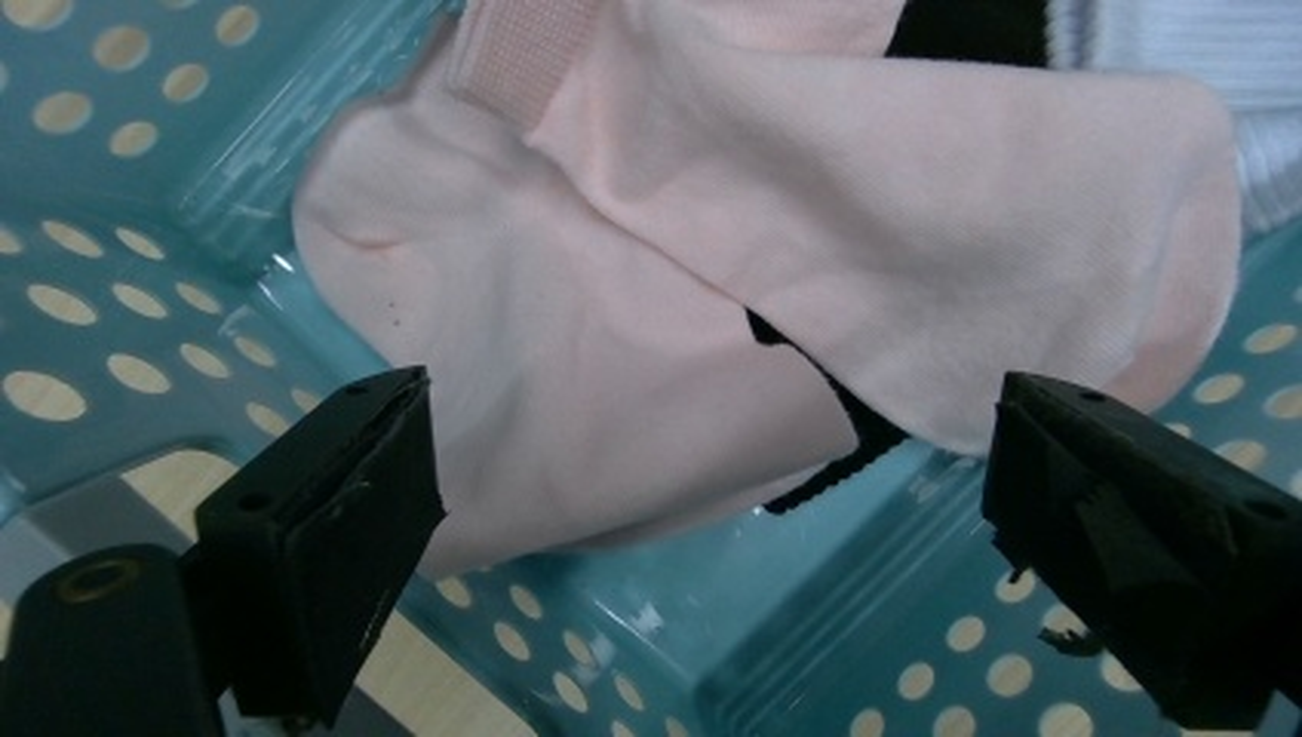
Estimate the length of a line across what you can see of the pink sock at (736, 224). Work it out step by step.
Actual size ~ 17.8 cm
Edges: (348, 321), (1221, 105)
Size in pixels = sqrt((1221 - 348)**2 + (321 - 105)**2) = 899 px
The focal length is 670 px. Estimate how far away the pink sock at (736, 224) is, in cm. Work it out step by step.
Distance from the camera = focal length * actual size / size in pixels = 670 * 17.8 / 899 = 13.3 cm
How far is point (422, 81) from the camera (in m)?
0.143
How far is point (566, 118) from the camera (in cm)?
12.7
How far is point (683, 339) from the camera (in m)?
0.136
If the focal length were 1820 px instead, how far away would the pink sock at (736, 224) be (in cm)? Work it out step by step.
Distance from the camera = focal length * actual size / size in pixels = 1820 * 17.8 / 899 = 36.0 cm
